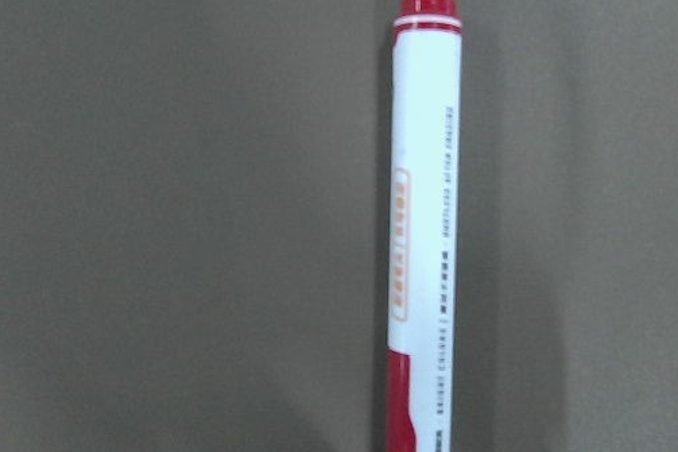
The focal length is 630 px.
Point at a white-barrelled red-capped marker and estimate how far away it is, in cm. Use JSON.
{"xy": [426, 51], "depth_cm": 13.6}
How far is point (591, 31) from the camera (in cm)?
15.1
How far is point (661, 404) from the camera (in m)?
0.154
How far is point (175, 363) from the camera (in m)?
0.152
